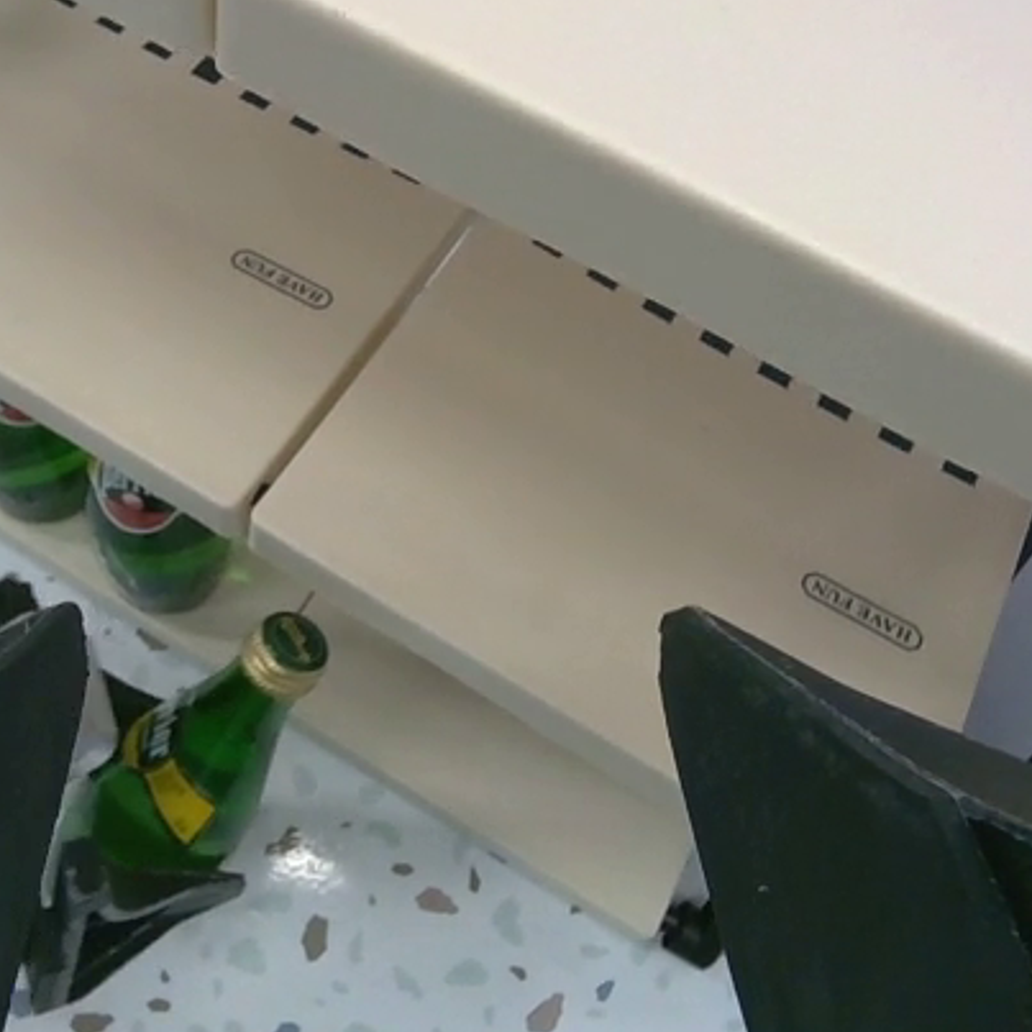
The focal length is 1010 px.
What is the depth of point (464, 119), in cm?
14.2
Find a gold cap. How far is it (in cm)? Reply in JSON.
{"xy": [288, 651], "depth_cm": 33.0}
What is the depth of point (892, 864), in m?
0.081
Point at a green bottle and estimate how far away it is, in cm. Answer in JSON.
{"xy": [172, 800], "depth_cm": 36.3}
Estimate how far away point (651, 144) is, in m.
0.133
